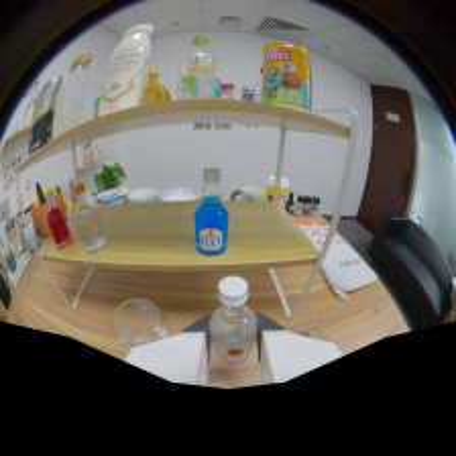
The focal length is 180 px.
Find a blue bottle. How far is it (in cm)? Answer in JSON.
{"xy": [210, 216], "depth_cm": 18.9}
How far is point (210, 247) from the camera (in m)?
0.20
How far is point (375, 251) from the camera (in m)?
1.40
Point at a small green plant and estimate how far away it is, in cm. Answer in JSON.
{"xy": [112, 176], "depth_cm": 115.1}
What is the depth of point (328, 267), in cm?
39.8
